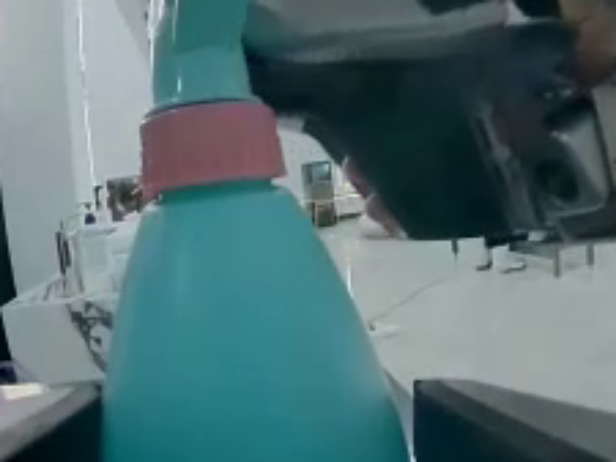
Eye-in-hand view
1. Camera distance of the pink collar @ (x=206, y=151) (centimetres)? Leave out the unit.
10.3
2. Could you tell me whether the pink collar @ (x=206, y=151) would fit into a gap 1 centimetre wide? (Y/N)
N.
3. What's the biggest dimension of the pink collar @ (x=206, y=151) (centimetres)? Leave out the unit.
3.5
